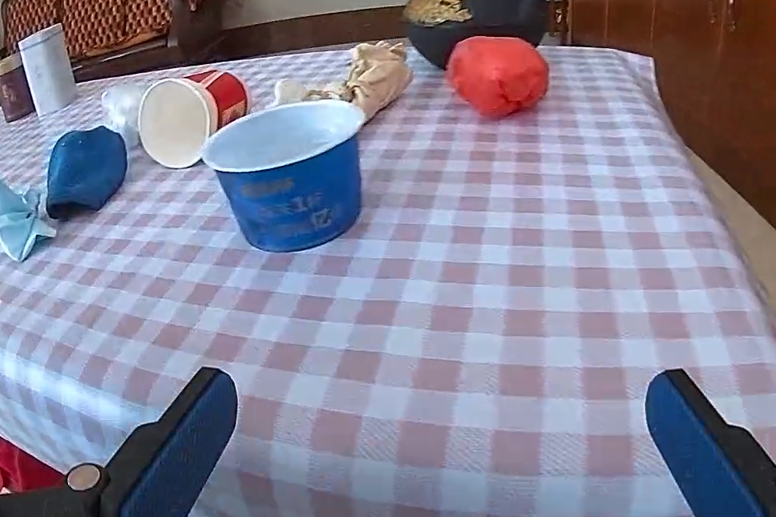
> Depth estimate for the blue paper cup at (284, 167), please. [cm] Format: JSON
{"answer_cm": 20.2}
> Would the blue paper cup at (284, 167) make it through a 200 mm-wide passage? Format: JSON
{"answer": true}
